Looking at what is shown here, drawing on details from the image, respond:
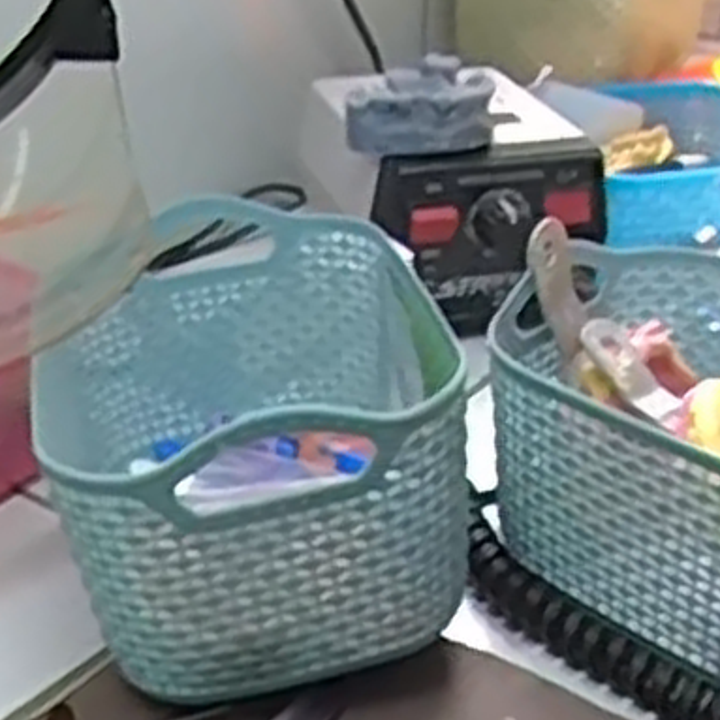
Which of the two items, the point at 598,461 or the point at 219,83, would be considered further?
the point at 219,83

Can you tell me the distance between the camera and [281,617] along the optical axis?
0.36 metres

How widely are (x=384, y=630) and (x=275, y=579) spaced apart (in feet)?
0.12

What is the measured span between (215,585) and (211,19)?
16.56 inches

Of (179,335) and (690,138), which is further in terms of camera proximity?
(690,138)

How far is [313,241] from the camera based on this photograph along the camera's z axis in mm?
489

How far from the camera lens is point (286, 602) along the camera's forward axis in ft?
1.19

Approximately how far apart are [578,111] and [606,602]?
0.35 meters

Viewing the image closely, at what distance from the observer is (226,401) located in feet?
1.66

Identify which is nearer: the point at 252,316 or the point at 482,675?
the point at 482,675

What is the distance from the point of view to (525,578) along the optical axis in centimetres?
42.7

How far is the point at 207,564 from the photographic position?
0.35 metres

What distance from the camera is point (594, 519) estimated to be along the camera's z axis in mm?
403

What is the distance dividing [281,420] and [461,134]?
0.837ft

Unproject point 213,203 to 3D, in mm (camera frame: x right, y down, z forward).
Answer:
(-51, -55, 485)

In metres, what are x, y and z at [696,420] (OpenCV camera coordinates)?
(0.099, 0.018, 0.400)

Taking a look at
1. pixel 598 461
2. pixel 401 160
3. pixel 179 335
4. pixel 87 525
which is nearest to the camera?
pixel 87 525

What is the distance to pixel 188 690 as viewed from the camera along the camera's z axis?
0.37 m

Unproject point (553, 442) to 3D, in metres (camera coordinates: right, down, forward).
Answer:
(0.057, 0.024, 0.404)

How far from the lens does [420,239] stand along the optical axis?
0.56m

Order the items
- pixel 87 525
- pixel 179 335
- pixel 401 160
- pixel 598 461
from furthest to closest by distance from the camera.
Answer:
1. pixel 401 160
2. pixel 179 335
3. pixel 598 461
4. pixel 87 525

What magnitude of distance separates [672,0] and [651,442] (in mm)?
517

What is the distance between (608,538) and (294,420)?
0.12 m
